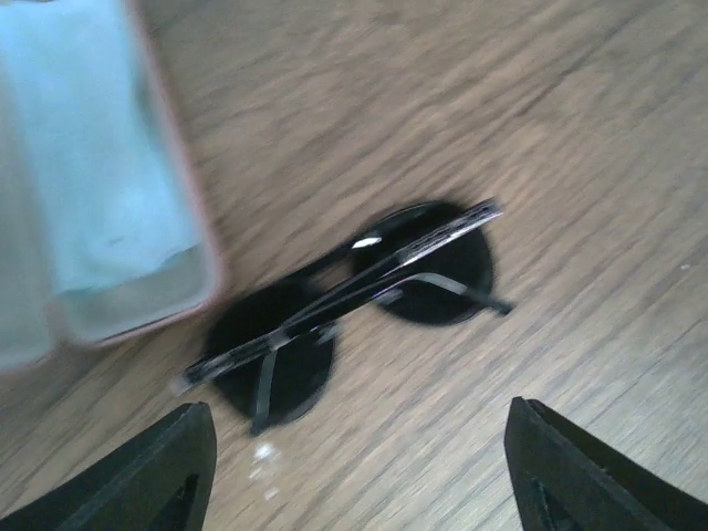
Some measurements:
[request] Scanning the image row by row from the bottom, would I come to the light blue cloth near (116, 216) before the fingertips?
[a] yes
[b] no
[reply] b
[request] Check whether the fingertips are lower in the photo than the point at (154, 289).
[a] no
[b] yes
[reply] b
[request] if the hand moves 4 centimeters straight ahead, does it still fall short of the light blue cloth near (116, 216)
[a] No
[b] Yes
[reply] b
